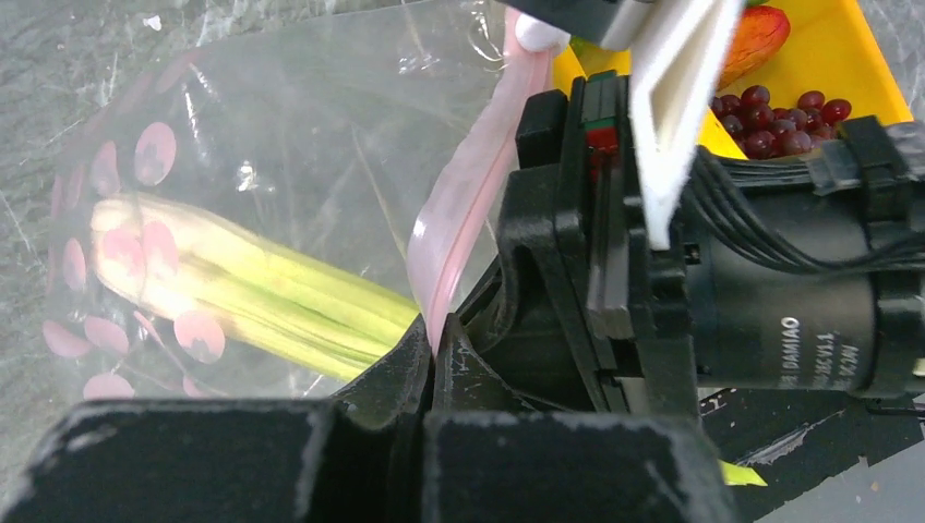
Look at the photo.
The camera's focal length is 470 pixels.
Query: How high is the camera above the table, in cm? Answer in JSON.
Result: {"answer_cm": 36.7}
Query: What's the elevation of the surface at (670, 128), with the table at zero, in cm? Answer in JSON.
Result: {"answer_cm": 29.8}
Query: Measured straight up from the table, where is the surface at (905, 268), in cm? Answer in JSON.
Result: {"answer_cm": 29.5}
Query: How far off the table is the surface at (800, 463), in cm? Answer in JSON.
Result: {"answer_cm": 0.0}
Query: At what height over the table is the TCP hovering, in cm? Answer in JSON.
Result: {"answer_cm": 21.8}
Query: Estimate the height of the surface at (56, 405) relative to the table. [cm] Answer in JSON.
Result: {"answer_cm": 0.0}
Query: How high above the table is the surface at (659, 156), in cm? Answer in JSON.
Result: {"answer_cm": 29.5}
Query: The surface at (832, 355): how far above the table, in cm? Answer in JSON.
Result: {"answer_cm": 28.4}
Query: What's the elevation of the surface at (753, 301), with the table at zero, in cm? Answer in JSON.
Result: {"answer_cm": 28.1}
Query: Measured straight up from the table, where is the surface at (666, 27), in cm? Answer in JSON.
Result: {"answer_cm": 30.1}
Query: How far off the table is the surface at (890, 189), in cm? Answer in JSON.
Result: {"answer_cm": 29.4}
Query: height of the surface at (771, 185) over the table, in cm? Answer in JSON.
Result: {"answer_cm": 28.0}
